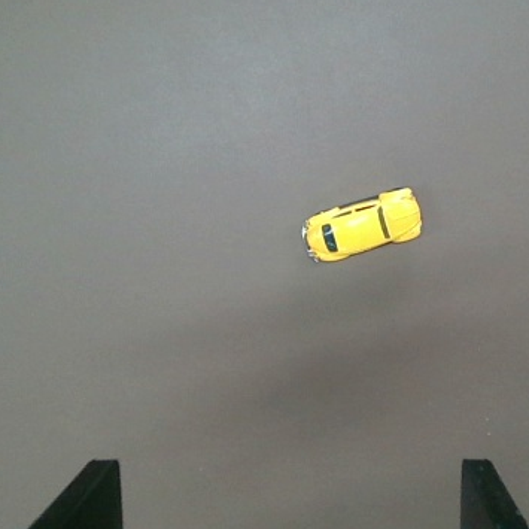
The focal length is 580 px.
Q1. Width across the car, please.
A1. 4.3 cm

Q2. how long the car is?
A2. 10.8 cm

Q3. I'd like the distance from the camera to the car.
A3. 51.4 cm

